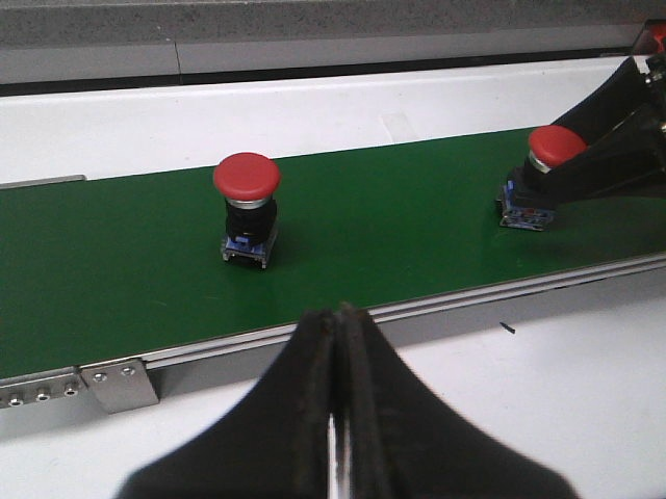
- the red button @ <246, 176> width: 0.038 metres
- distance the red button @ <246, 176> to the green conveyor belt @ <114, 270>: 0.115 metres
